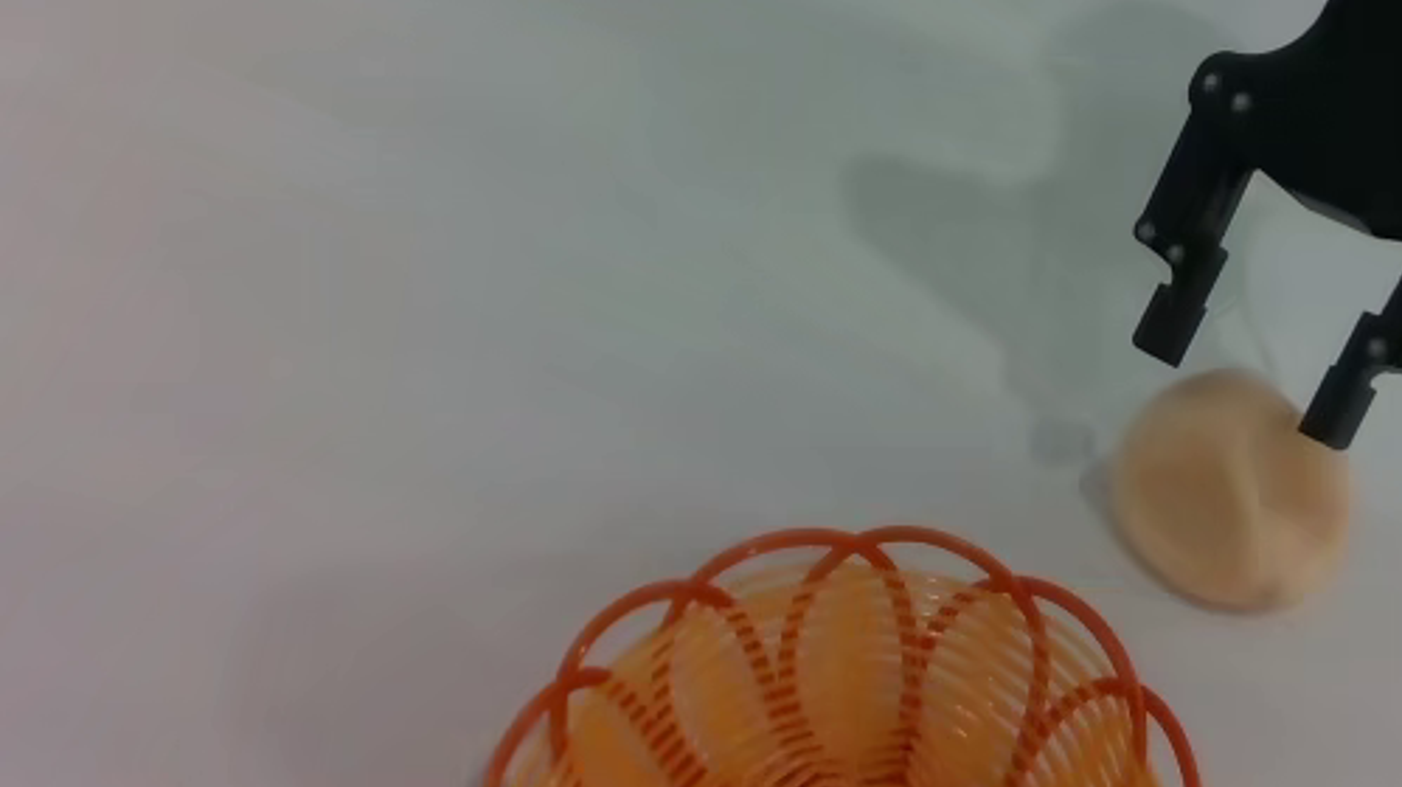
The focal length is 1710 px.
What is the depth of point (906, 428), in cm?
46.4
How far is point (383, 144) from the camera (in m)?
0.510
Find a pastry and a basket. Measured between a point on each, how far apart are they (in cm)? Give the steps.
Pastry: pixel (1229, 498), depth ≈ 43.9 cm
Basket: pixel (847, 726), depth ≈ 37.0 cm
Difference in the image plane ≈ 10.3 cm
Depth difference = 43.9 - 37.0 = 6.9 cm
Straight-line distance = √(difference in the image plane² + depth difference²) = √(10.3² + 6.9²) = 12.4 cm
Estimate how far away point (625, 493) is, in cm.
42.3
